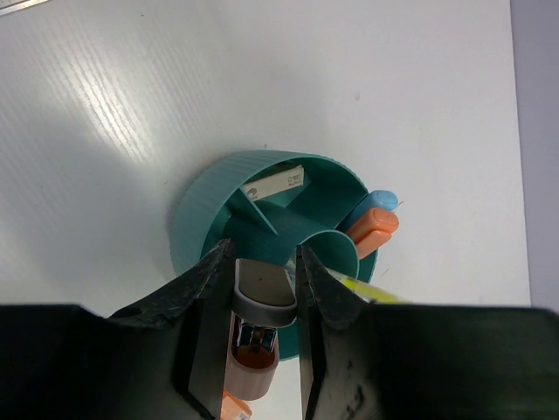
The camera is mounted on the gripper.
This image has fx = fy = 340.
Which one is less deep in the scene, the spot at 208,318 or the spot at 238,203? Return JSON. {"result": "spot at 208,318"}
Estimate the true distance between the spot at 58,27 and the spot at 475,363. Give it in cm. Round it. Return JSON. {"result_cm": 28}
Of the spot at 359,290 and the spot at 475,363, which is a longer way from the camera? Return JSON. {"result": "spot at 359,290"}
